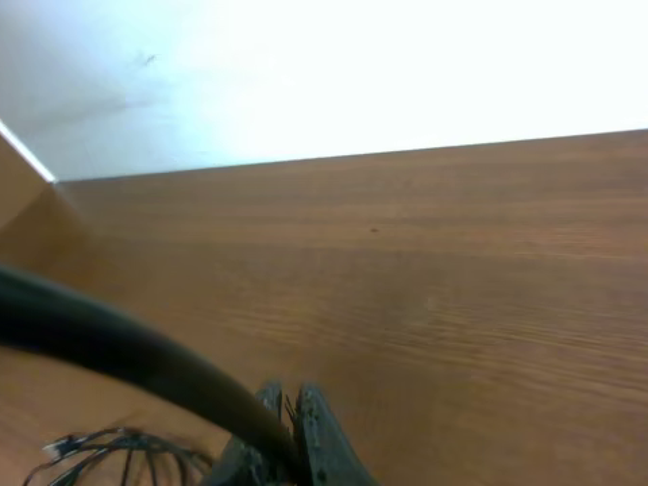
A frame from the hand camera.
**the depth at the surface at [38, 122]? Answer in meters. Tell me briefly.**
The depth of the surface at [38, 122] is 0.762 m.

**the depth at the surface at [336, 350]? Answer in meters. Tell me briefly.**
The depth of the surface at [336, 350] is 0.332 m.

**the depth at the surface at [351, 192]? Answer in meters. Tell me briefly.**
The depth of the surface at [351, 192] is 0.466 m.

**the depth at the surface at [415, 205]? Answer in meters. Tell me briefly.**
The depth of the surface at [415, 205] is 0.414 m.

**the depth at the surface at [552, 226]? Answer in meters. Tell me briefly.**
The depth of the surface at [552, 226] is 0.338 m.

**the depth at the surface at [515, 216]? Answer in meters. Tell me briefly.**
The depth of the surface at [515, 216] is 0.358 m.

